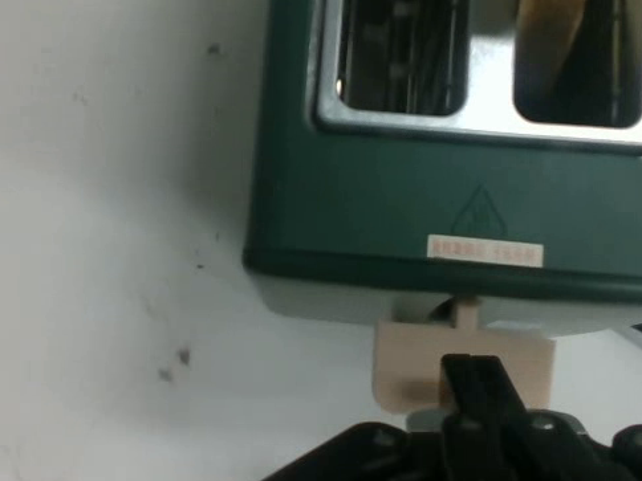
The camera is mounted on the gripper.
Q1. Of the two, the spot at pixel (130, 373) and the lever located at (406, 365), which one is farther back?
A1. spot at pixel (130, 373)

Q2. Can you tell me which is farther away, the bread located at (557, 1) or the spot at pixel (28, 131)?
A2. spot at pixel (28, 131)

Q3. please estimate depth for the spot at pixel (533, 40)
(in millimeters)
A3. 236

Q4. How much more distant from the viewpoint is the spot at pixel (76, 399) than the spot at pixel (507, 331) in millimeters?
A4. 139

Q5. I want to know how far the spot at pixel (161, 265) is from the camera. (in millimeters)
A5. 385

Q6. Find the distance between the spot at pixel (129, 229) and the camera. (in millimeters)
A6. 388

